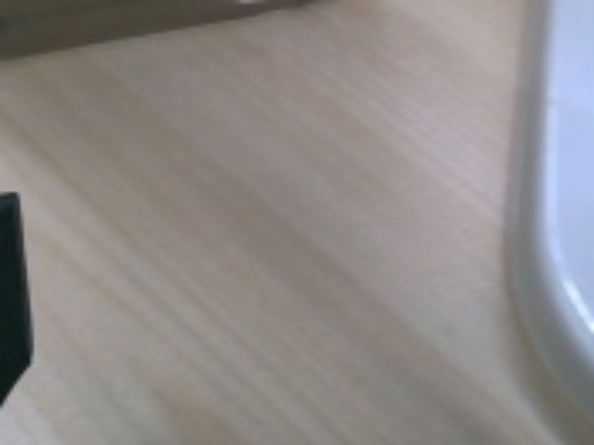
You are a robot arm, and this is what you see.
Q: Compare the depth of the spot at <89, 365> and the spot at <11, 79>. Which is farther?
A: The spot at <11, 79>
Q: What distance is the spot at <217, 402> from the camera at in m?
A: 0.13 metres
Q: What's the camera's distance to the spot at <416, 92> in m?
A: 0.16 metres
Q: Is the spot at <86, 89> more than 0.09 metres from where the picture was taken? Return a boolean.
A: True
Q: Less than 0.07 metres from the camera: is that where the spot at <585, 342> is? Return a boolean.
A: False
